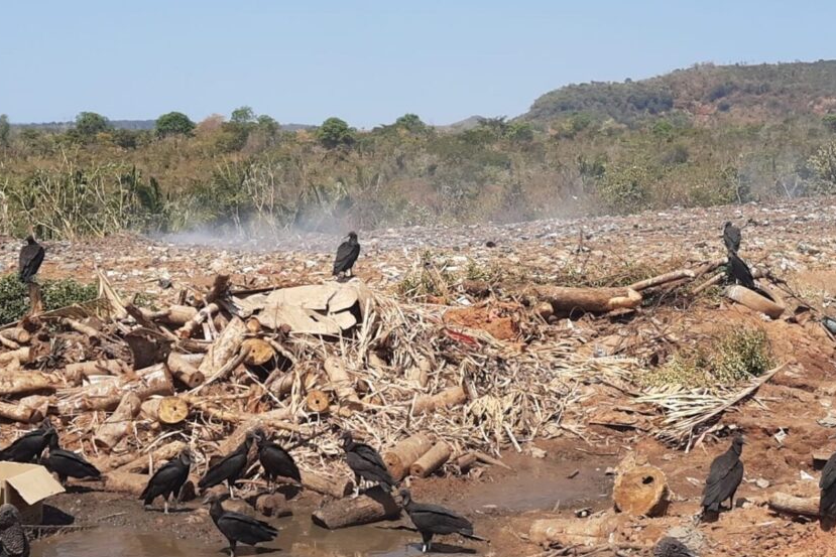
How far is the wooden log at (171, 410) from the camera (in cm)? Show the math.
Edge pixels: (156, 410), (189, 410)
Real size ≈ 27.2 cm
Apparent size = 189 - 156 = 33 px
Focal length ≈ 1180 px
Depth = focal length × real size / apparent size = 1180 × 27.2 / 33 = 972.6 cm
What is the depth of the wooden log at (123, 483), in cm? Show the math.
Edge pixels: (102, 479), (146, 485)
Real size ≈ 34.0 cm
Apparent size = √((146 - 102)² + (485 - 479)²) = 44 px
Depth = focal length × real size / apparent size = 1180 × 34.0 / 44 = 911.8 cm
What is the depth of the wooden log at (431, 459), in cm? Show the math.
Edge pixels: (411, 475), (448, 443)
Real size ≈ 39.1 cm
Apparent size = √((448 - 411)² + (475 - 443)²) = 49 px
Depth = focal length × real size / apparent size = 1180 × 39.1 / 49 = 941.6 cm
